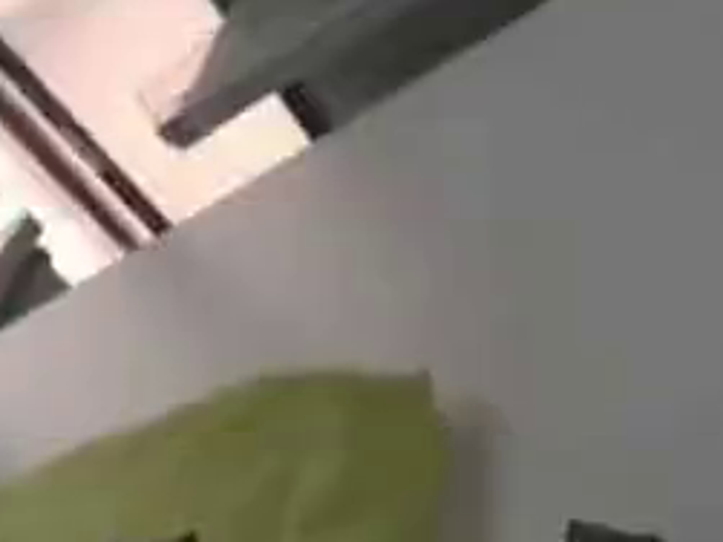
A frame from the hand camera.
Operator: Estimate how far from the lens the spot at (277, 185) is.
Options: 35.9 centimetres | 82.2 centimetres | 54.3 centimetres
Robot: 54.3 centimetres
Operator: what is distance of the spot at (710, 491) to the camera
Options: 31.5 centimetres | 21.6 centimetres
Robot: 21.6 centimetres
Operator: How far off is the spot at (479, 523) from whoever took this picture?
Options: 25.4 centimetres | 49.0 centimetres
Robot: 25.4 centimetres
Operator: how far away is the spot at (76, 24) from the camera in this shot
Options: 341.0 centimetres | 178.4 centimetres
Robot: 178.4 centimetres
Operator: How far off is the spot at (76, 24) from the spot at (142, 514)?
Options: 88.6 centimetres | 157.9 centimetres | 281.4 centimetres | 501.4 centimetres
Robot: 157.9 centimetres
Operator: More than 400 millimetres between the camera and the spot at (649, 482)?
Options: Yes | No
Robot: No
